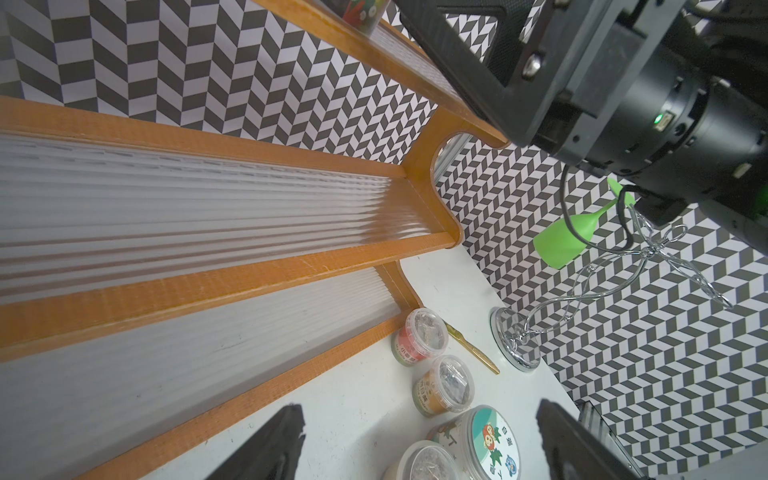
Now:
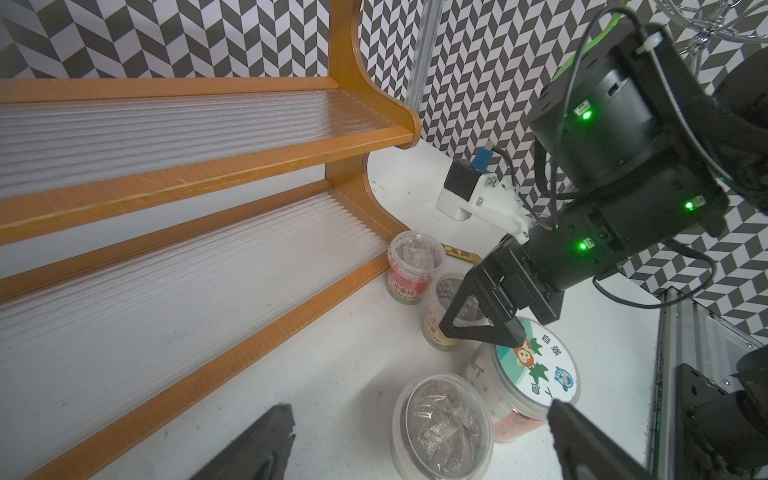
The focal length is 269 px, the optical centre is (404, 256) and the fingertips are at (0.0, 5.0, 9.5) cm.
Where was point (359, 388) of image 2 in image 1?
[359, 434]
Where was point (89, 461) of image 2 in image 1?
[158, 456]
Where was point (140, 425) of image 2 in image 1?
[200, 432]
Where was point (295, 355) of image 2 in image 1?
[316, 392]
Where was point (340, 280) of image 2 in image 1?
[363, 333]
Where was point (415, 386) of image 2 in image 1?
[417, 451]
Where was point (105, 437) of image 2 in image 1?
[173, 437]
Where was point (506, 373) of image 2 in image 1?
[476, 451]
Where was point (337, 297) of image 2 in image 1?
[358, 347]
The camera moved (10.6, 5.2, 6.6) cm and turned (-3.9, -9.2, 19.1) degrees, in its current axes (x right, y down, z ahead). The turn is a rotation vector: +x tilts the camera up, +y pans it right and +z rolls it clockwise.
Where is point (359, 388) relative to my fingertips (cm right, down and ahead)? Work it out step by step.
In image 1: (359, 434)
Lens distortion: small
Corrected for the turn = (359, 434) rotated by (3.9, 9.2, -19.1) degrees = (458, 407)
Shift in x = 458 - 359 = 99 px
Pixels from centre = 458 - 404 = 54 px
Depth = (focal length · move right - pixels from centre · move ahead) / shift = (269 · 10.6 - 54 · 6.6) / 99 = (2851.4 - 356.4) / 99 = 2495 / 99 = 25.2 cm
Right of the camera ≈ -4.4 cm
Down from the camera ≈ 11.6 cm
Offset = (right, down, depth) - fingertips = (-4.4, 11.6, 25.2) - (0.0, 5.0, 9.5) = (-4.4, 6.6, 15.7) cm
Between the fingers? no
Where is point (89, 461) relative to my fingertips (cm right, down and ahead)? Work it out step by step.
In image 1: (158, 456)
Lens distortion: small
Corrected for the turn = (158, 456) rotated by (3.9, 9.2, -19.1) degrees = (298, 463)
Shift in x = 298 - 89 = 209 px
Pixels from centre = 298 - 404 = -106 px
Depth = (focal length · move right - pixels from centre · move ahead) / shift = (269 · 10.6 - (-106) · 6.6) / 209 = (2851.4 - (-699.6)) / 209 = 3551 / 209 = 17.0 cm
Right of the camera ≈ -20.2 cm
Down from the camera ≈ 12.0 cm
Offset = (right, down, depth) - fingertips = (-20.2, 12.0, 17.0) - (0.0, 5.0, 9.5) = (-20.2, 7.0, 7.5) cm
Between the fingers? no
